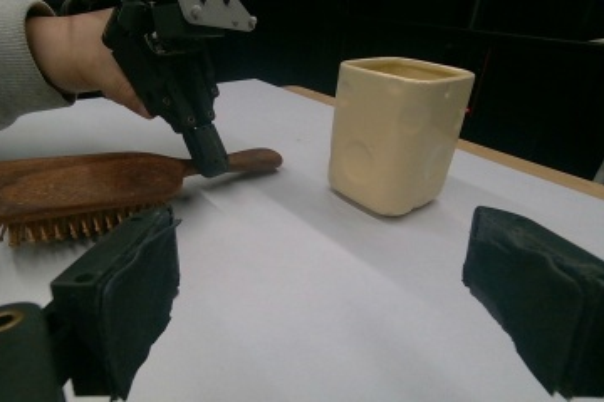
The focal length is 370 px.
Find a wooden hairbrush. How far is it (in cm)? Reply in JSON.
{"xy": [59, 196], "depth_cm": 22.8}
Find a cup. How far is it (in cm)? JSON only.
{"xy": [401, 96], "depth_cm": 24.1}
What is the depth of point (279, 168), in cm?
36.9
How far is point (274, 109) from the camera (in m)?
0.543
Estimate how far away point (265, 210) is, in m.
0.299
